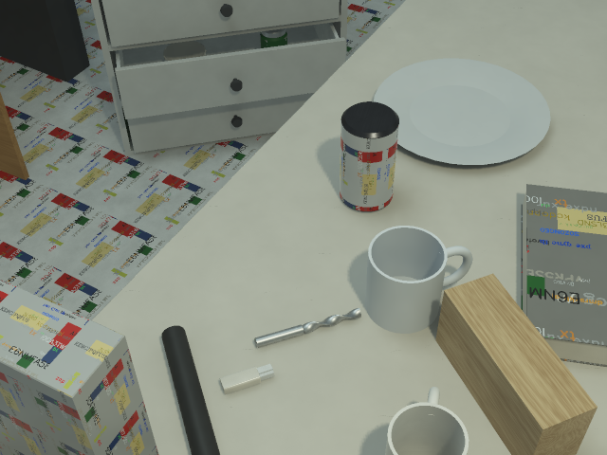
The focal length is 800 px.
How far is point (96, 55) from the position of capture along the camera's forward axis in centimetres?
230.5

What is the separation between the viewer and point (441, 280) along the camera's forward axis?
31.96 inches

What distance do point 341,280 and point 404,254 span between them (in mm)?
78

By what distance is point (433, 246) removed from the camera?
840mm

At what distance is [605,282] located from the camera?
2.779ft

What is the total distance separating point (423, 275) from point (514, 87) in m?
0.388

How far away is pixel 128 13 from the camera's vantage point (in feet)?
5.609

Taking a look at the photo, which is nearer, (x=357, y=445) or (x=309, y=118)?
(x=357, y=445)

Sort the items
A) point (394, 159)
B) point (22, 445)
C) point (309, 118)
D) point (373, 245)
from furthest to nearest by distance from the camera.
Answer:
point (309, 118), point (394, 159), point (373, 245), point (22, 445)

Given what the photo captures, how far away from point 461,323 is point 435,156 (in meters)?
0.315

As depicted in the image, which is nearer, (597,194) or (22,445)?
(22,445)

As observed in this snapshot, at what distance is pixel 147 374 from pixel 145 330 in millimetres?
57

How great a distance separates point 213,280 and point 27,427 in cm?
30.6

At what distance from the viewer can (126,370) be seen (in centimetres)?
60.4

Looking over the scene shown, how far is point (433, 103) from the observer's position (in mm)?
1119

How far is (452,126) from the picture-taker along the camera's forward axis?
1.083 m

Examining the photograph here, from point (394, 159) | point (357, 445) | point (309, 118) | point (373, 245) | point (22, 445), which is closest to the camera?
point (22, 445)

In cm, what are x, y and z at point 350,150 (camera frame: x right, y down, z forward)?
(5.3, -8.8, 91.2)

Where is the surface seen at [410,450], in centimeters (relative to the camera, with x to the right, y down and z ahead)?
(9.8, 20.5, 73.6)

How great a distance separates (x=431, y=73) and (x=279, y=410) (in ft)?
1.925

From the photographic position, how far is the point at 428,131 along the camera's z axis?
3.531 ft

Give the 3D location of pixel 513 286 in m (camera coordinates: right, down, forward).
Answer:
(0.232, 0.066, 0.889)
